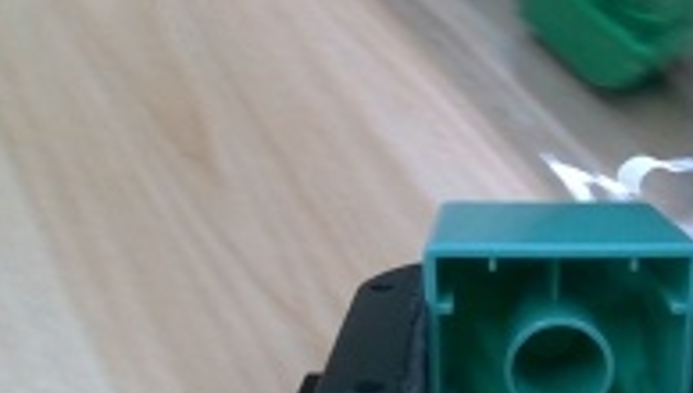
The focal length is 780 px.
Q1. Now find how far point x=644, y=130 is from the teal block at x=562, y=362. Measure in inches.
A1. around 4.5 in

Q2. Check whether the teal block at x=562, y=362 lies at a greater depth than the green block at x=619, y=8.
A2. no

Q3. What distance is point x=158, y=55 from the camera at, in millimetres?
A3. around 224 mm

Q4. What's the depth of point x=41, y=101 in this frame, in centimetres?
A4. around 21.7 cm

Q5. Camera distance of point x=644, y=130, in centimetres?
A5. around 18.6 cm

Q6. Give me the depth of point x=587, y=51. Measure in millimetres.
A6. around 190 mm

